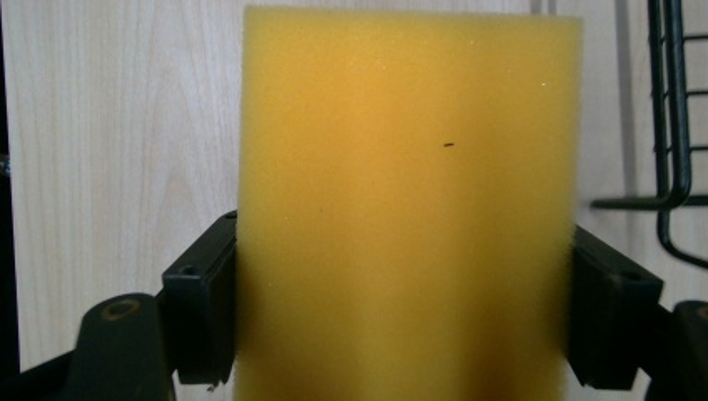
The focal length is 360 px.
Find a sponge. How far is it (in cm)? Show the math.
Location: (409, 208)
Opposite edges: (240, 203), (572, 214)
Apparent size = √((572 − 240)² + (214 − 203)²) = 332 px
True size ≈ 7.0 cm
Depth = focal length × true size ÷ apparent size = 360 × 7.0 ÷ 332 = 7.6 cm
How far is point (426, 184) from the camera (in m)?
0.074
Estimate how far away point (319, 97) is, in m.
0.071
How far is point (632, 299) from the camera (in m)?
0.065
